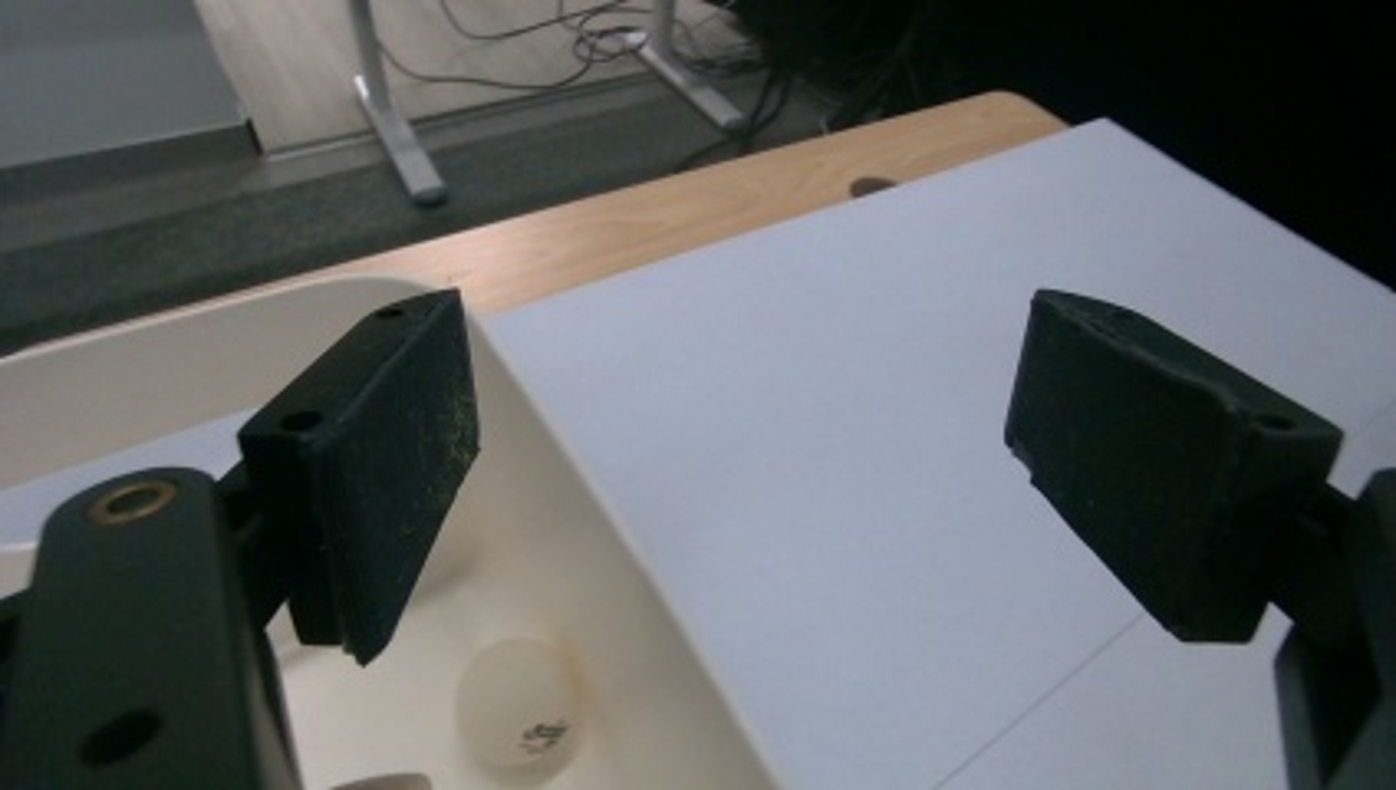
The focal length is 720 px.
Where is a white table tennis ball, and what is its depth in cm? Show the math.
Pixel: (515, 692)
Opposite edges: (459, 702), (577, 702)
Apparent span = 577 - 459 = 118 px
True span ~ 4.0 cm
Distance = focal length * true span / apparent span = 720 * 4.0 / 118 = 24.4 cm
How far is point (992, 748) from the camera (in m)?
0.27
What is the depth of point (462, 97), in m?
1.77
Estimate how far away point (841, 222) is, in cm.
47.8
